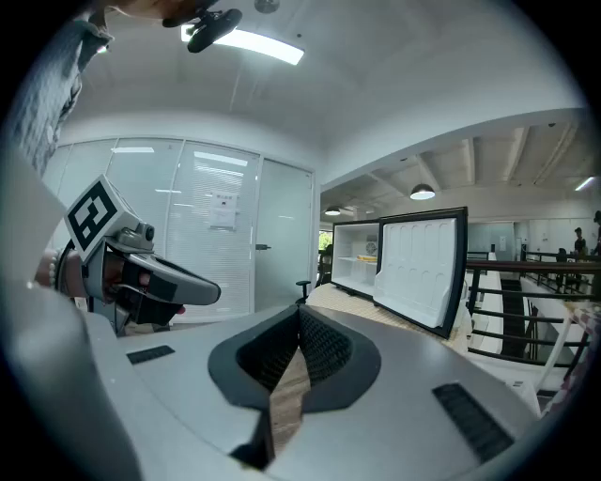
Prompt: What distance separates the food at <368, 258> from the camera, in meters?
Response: 0.845

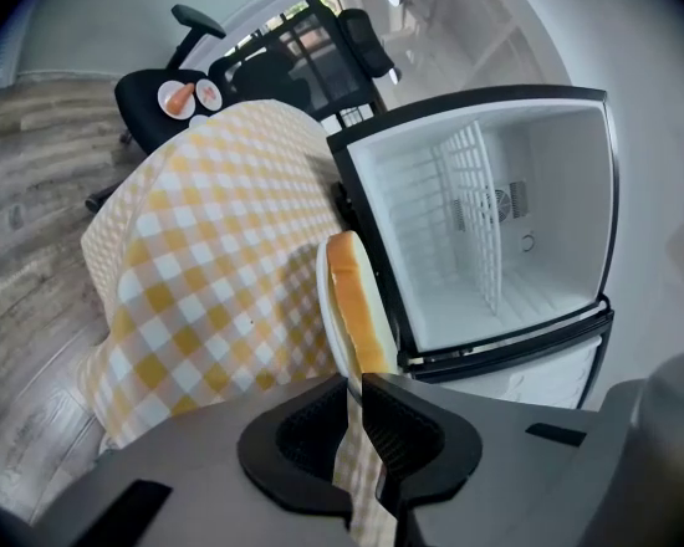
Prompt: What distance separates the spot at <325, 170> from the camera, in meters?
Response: 0.292

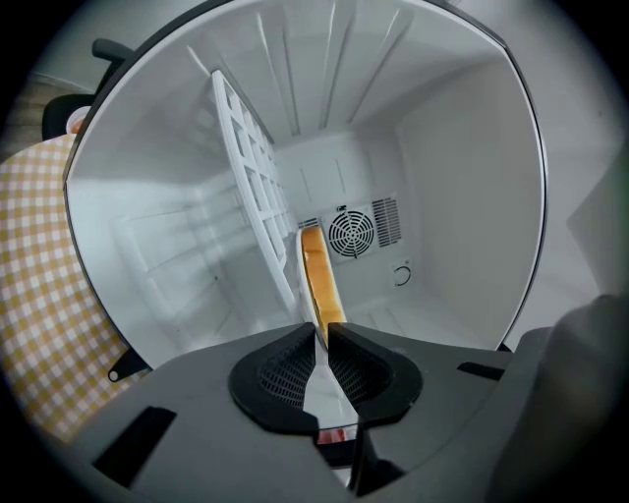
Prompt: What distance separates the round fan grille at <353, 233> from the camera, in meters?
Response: 0.247

